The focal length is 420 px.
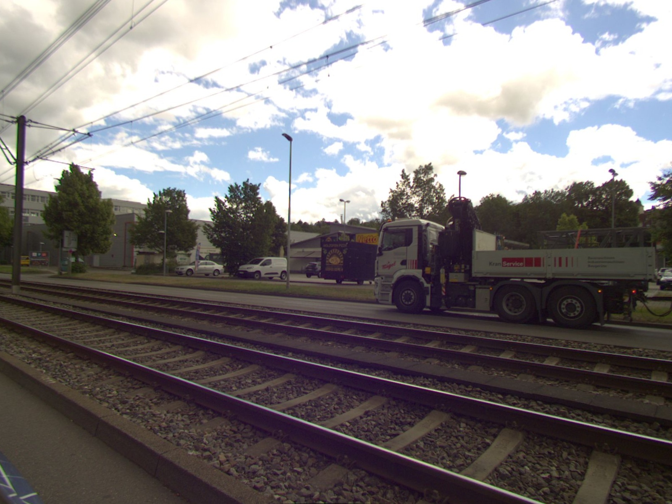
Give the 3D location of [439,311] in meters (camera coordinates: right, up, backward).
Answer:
(3.09, -1.73, -12.66)

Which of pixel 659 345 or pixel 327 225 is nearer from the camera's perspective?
pixel 659 345

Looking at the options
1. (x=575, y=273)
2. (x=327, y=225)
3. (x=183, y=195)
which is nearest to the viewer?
(x=575, y=273)

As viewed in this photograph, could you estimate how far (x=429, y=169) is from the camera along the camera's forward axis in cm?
2538

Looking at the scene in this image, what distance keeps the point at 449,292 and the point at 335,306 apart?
5003mm

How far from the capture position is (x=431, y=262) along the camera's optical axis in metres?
13.0

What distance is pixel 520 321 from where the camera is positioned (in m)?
11.9

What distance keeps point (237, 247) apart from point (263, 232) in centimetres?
249

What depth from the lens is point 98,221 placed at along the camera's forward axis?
1766 inches

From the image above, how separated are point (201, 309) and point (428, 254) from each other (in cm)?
718

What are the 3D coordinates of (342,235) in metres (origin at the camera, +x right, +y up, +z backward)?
(0.88, 2.23, -59.30)

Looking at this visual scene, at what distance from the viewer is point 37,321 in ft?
32.9

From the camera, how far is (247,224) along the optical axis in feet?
113

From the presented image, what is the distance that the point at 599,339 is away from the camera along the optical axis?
8880mm

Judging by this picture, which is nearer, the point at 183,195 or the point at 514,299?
the point at 514,299

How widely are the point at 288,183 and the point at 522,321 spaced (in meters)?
14.2

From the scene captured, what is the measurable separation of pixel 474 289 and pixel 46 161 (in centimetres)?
1901

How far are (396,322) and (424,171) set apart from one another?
16.6m

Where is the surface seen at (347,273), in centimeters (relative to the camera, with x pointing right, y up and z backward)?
(72, -128, -2612)

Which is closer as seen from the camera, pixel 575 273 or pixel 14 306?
pixel 575 273

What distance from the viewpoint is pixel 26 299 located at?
15.3m

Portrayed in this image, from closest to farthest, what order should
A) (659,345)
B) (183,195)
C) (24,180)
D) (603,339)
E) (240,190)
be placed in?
(659,345)
(603,339)
(24,180)
(240,190)
(183,195)

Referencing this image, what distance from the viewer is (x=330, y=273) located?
2699 centimetres
